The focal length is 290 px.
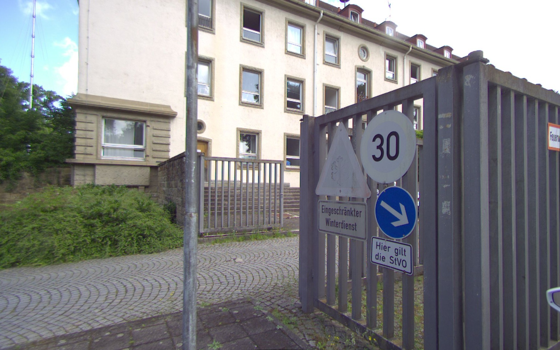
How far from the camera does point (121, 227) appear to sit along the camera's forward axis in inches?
275

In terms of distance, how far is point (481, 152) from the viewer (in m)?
1.98

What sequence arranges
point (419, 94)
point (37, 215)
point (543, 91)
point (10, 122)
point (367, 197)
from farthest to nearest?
point (10, 122) → point (37, 215) → point (367, 197) → point (543, 91) → point (419, 94)

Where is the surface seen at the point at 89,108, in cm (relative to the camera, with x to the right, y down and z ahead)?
(-854, -290, 1269)

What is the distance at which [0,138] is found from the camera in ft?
48.5

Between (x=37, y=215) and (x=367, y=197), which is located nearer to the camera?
(x=367, y=197)

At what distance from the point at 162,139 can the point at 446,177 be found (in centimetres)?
1424

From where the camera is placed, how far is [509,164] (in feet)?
7.15

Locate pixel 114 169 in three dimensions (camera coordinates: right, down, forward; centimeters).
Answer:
(-756, -32, 1294)

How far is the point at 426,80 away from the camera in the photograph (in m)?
2.07

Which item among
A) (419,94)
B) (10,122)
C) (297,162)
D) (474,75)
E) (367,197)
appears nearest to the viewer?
(474,75)

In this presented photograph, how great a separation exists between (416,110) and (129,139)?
14.6 m

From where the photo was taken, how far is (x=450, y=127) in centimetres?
193

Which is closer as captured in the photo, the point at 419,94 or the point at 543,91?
the point at 419,94

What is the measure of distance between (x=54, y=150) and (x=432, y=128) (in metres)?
18.2

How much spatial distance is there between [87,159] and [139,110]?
309 centimetres

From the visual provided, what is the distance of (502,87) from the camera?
6.71 ft

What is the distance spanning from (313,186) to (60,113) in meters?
19.8

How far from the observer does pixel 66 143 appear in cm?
1507

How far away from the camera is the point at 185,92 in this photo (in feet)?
6.25

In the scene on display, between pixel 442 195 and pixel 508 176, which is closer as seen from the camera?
pixel 442 195

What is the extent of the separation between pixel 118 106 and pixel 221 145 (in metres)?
5.12

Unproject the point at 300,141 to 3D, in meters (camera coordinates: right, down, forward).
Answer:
(0.22, -0.42, 3.44)
